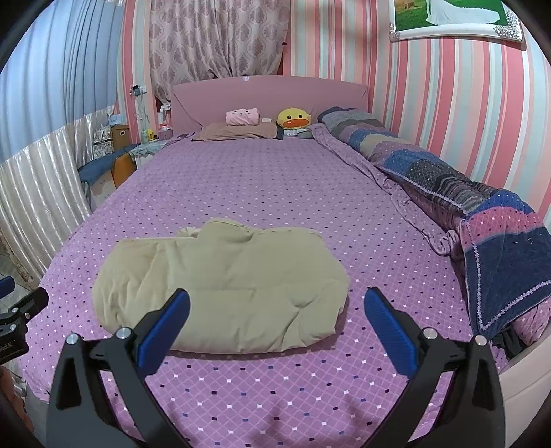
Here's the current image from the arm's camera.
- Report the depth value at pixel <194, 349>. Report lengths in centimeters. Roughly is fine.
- 31 cm.
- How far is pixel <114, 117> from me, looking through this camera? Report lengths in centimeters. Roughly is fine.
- 167 cm.
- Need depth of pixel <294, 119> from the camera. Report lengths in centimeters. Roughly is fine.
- 171 cm.
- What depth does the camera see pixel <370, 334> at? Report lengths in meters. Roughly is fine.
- 0.39 m.
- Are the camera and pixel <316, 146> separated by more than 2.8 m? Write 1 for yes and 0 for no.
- 0
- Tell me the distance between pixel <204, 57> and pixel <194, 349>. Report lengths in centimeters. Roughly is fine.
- 228 cm.
